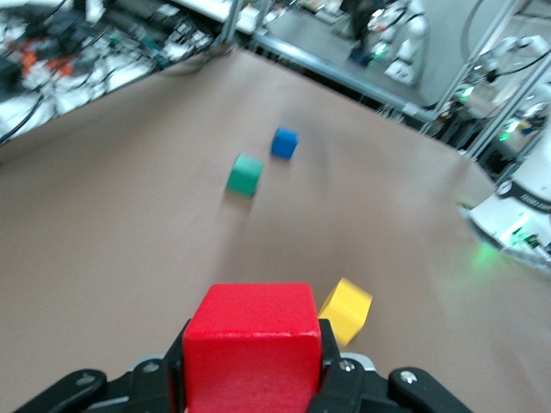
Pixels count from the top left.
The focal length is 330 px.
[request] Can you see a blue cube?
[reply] Yes.
